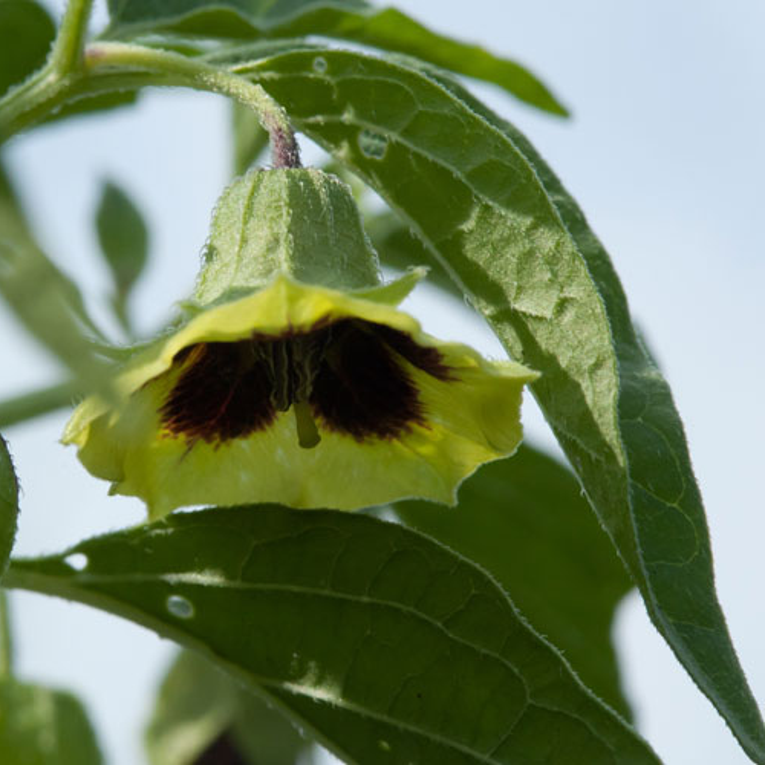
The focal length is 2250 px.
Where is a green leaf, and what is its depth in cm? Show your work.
Position in the image: (540, 557)
Opposite edges: (476, 475), (629, 716)
Size in the image = √((629 − 476)² + (716 − 475)²) = 285 px
Physical size ≈ 1.3 cm
Depth = focal length × physical size / size in the image = 2250 × 1.3 / 285 = 10.3 cm
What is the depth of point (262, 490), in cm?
7.3
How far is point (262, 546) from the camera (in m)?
0.07
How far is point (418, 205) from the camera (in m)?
0.07
